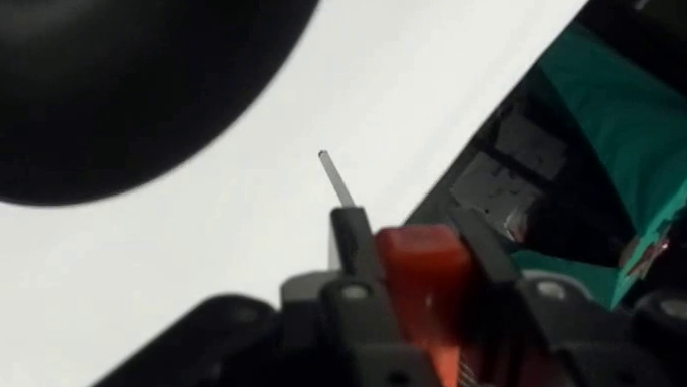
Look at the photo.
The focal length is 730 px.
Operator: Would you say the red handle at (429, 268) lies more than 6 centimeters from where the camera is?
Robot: yep
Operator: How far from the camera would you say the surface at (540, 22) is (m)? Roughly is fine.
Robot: ~0.63 meters
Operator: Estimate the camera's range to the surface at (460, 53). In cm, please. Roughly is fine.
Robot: ~55 centimeters
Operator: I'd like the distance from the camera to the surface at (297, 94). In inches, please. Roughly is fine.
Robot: ~17 inches
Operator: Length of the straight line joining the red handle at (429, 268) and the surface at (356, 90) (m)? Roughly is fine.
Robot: ~0.33 meters
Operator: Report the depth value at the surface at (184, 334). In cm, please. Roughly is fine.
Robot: ~11 centimeters
